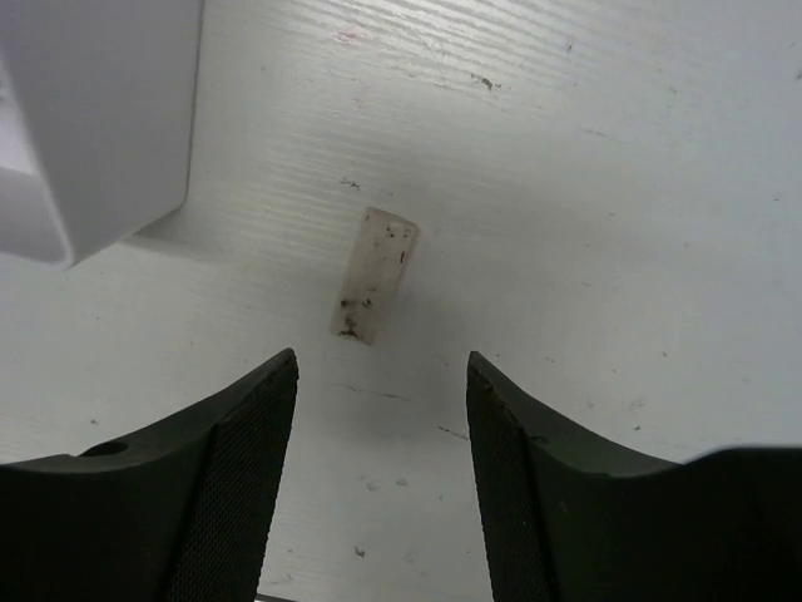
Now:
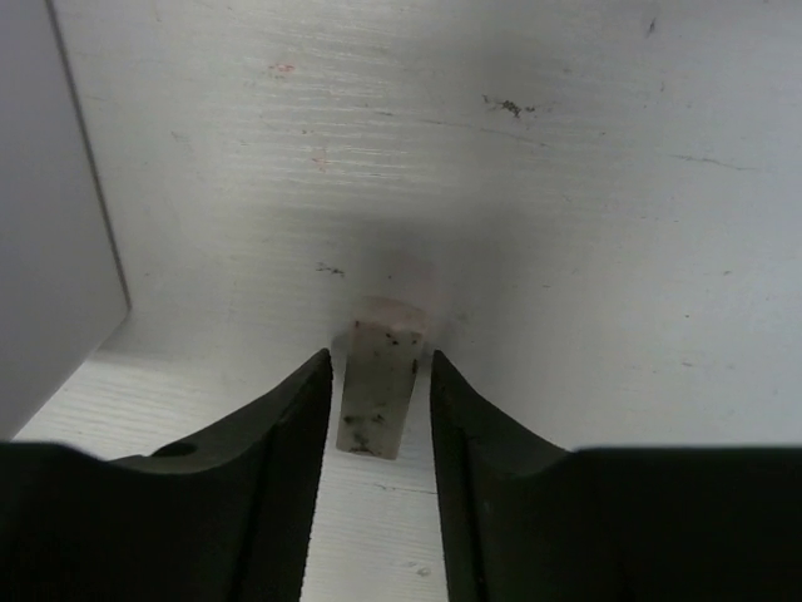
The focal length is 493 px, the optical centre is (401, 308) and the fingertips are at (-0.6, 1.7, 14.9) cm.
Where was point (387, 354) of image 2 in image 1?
[384, 244]
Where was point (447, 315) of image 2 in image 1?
[428, 228]
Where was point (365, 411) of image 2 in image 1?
[358, 296]
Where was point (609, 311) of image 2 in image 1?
[537, 236]
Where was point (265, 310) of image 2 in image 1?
[292, 212]
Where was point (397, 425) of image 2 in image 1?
[381, 311]
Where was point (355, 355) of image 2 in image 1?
[360, 244]
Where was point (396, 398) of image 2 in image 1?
[385, 284]
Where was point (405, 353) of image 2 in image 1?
[397, 245]
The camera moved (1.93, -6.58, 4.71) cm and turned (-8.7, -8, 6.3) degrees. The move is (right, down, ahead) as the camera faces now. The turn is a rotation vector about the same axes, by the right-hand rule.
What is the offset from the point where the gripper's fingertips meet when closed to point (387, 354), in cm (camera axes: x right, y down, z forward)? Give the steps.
Match in image 1: (384, 244)
Lens distortion: small
Without the rotation = (384, 244) rotated by (8.7, 8, -6.3) degrees = (442, 164)
Disparity in y = 164 - 354 = -190 px
Pixels from centre = 164 - 308 = -144 px
Depth = (focal length * move down - pixels from centre * move ahead) / disparity = (493 * (-6.58) - (-144) * 4.71) / (-190) = (-3243.94 - (-678.24)) / (-190) = -2565.7 / (-190) = 13.5 cm
Right of the camera = (x - centre x) * depth / focal length = (387 - 401) * 13.5 / 493 = -0.4 cm
Down from the camera = (y - centre y) * depth / focal length = (354 - 308) * 13.5 / 493 = 1.3 cm
From the fingertips = (right, down, depth) - fingertips = (-0.4, 1.3, 13.5) - (-0.6, 1.7, 14.9) = (0.2, -0.4, -1.4) cm
Between the fingers? maybe
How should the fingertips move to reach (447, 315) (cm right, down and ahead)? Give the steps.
Match in image 1: (428, 228)
Lens distortion: small
Without the rotation = (428, 228) rotated by (8.7, 8, -6.3) degrees = (487, 140)
Disparity in y = 140 - 315 = -175 px
Pixels from centre = 140 - 308 = -168 px
Depth = (focal length * move down - pixels from centre * move ahead) / disparity = (493 * (-6.58) - (-168) * 4.71) / (-175) = (-3243.94 - (-791.28)) / (-175) = -2452.66 / (-175) = 14.0 cm
Right of the camera = (x - centre x) * depth / focal length = (447 - 401) * 14.0 / 493 = 1.3 cm
Down from the camera = (y - centre y) * depth / focal length = (315 - 308) * 14.0 / 493 = 0.2 cm
From the fingertips = (right, down, depth) - fingertips = (1.3, 0.2, 14.0) - (-0.6, 1.7, 14.9) = (1.9, -1.5, -0.9) cm
Between the fingers? maybe
